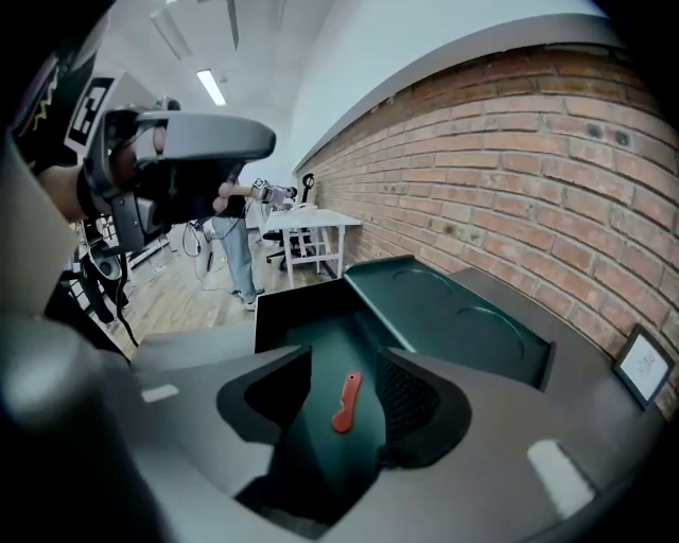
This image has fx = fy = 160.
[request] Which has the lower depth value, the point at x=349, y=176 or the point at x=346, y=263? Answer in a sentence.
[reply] The point at x=349, y=176 sits closer.
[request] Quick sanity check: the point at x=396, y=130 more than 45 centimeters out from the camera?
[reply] Yes.
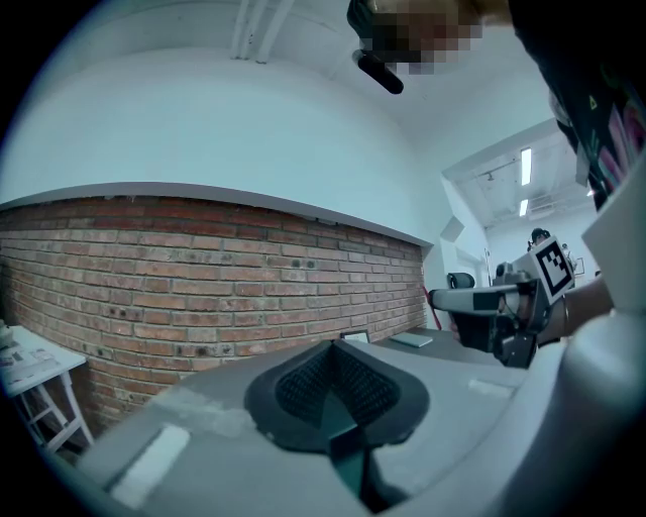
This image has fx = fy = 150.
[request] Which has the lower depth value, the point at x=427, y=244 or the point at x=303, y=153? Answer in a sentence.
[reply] The point at x=303, y=153 sits closer.
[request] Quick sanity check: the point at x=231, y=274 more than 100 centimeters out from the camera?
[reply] No.
